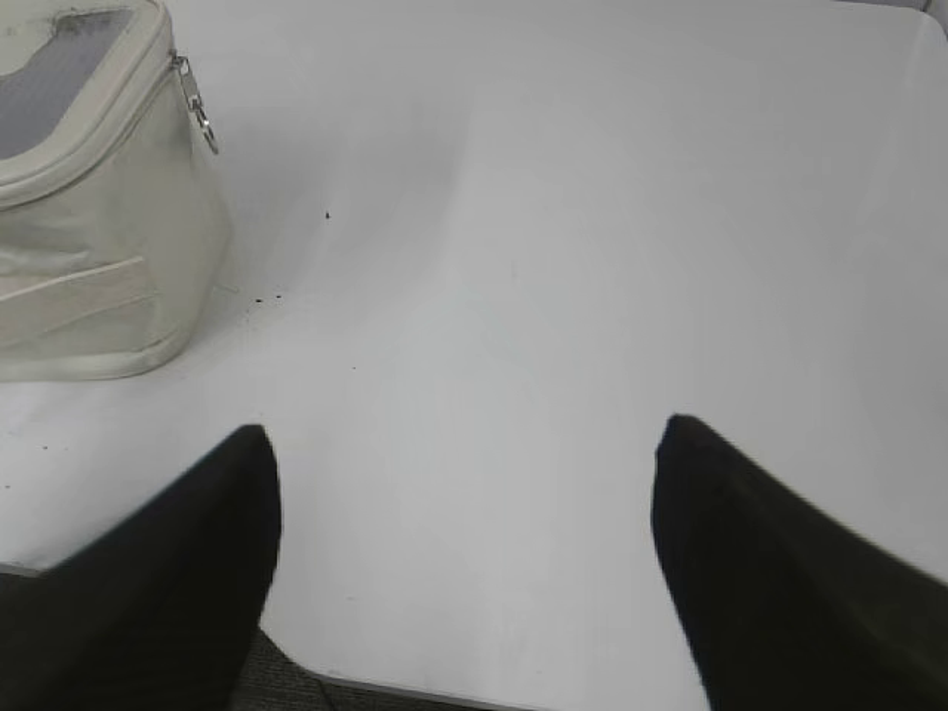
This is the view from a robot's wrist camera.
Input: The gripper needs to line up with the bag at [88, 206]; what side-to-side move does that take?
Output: 15.2 centimetres left
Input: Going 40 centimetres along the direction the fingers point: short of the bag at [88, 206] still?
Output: no
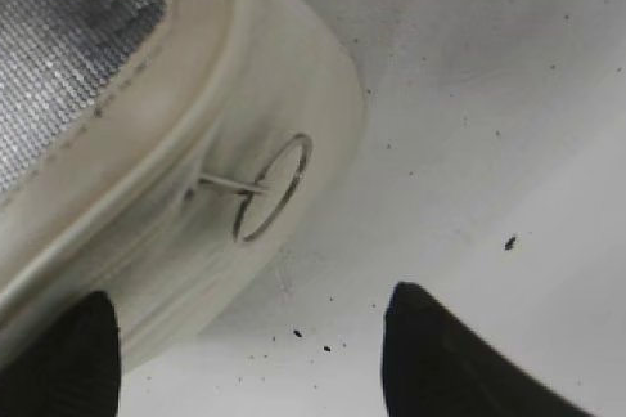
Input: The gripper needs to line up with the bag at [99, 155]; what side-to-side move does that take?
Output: 2.4 centimetres left
